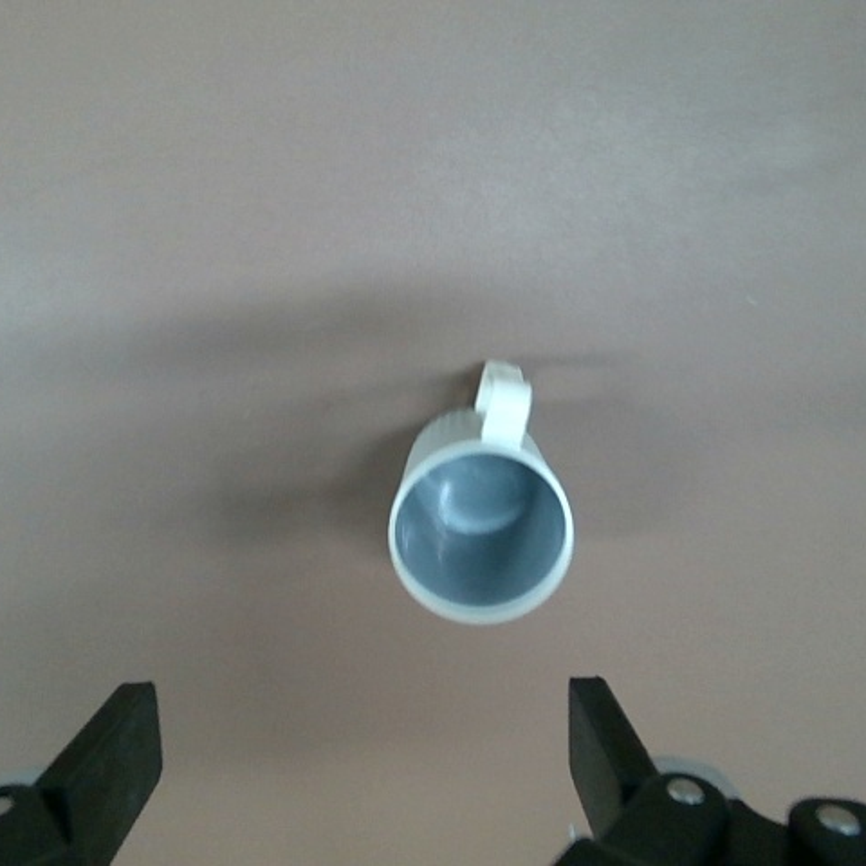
Compared with the jaws, the cup is off to the right.
Moving straight along its axis, the tool tip reaches the level of the cup after 24 cm.
